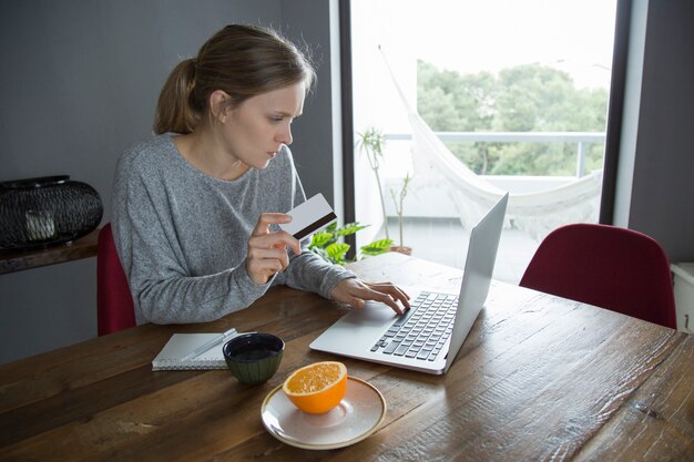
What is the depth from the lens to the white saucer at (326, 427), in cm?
73.2
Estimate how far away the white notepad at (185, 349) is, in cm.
92.8
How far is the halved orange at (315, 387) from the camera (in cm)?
74.8
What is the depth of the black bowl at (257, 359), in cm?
85.6
